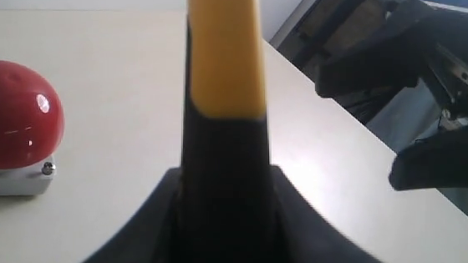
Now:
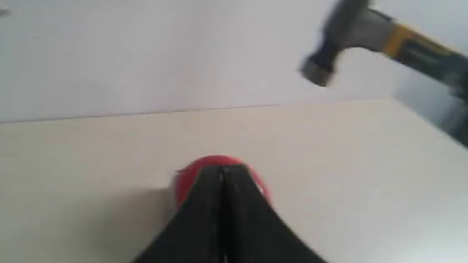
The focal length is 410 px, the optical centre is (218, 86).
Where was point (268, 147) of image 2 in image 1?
[78, 61]
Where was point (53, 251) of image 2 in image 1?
out of view
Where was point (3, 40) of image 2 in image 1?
out of view
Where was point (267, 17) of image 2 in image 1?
out of view
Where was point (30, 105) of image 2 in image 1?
out of view
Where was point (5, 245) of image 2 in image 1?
out of view
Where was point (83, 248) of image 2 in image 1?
out of view
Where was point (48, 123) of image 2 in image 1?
out of view
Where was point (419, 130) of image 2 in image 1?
hidden
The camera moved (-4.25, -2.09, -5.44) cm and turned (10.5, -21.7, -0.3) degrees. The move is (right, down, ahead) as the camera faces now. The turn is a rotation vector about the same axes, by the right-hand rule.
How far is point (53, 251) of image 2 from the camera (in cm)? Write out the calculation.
In image 1: out of view, so can't triangulate
Depth by eye ~ 30.7 cm
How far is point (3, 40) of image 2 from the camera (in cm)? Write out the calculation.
In image 1: out of view, so can't triangulate
Depth by eye ~ 34.5 cm
